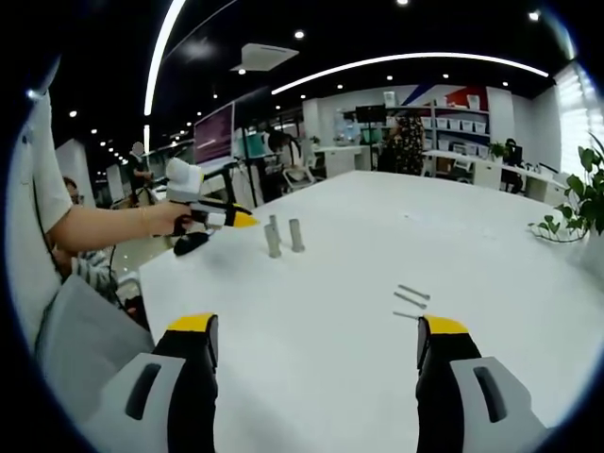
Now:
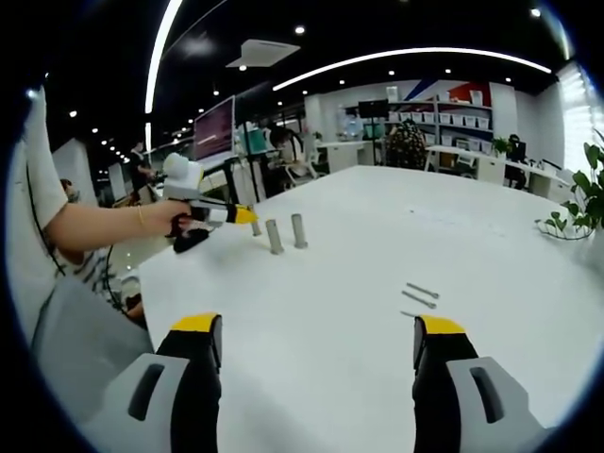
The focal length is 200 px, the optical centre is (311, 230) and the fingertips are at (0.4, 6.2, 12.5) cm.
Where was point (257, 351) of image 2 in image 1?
[253, 351]
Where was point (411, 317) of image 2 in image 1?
[410, 318]
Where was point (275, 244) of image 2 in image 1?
[272, 248]
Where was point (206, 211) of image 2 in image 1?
[204, 215]
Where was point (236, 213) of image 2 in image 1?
[234, 217]
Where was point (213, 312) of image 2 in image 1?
[210, 312]
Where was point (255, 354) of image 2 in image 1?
[251, 353]
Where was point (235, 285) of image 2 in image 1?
[234, 287]
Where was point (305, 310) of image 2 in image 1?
[301, 311]
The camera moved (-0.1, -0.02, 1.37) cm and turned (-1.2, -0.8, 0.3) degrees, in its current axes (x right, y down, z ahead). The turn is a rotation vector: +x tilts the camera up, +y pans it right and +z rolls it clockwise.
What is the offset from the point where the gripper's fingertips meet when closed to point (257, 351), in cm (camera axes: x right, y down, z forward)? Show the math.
In image 1: (253, 351)
Lens distortion: too large to triangulate
Depth ≈ 19.1 cm
Right of the camera ≈ -6.2 cm
Down from the camera ≈ 13.8 cm
From the fingertips = (right, down, depth) - fingertips = (-6.2, 13.8, 19.1) - (0.4, 6.2, 12.5) = (-6.6, 7.6, 6.6) cm
Is that point where the fingertips would close? no
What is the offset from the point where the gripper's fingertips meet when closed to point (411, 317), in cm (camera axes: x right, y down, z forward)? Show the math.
In image 1: (410, 318)
Lens distortion: too large to triangulate
Depth ≈ 20.4 cm
Right of the camera ≈ 12.1 cm
Down from the camera ≈ 10.6 cm
From the fingertips = (right, down, depth) - fingertips = (12.1, 10.6, 20.4) - (0.4, 6.2, 12.5) = (11.7, 4.4, 7.9) cm
Is that point where the fingertips would close? no
